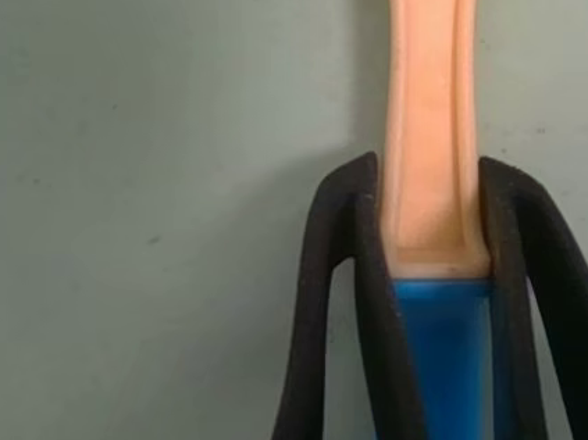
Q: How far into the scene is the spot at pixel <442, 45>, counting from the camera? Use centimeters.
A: Roughly 10.9 cm
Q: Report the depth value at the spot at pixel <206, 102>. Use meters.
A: Roughly 0.129 m
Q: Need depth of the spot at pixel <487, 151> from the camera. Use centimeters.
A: Roughly 12.2 cm
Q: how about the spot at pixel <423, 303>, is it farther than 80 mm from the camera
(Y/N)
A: Y
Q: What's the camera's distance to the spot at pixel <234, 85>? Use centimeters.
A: Roughly 12.8 cm
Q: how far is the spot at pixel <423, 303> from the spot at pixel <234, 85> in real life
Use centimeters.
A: Roughly 4.2 cm
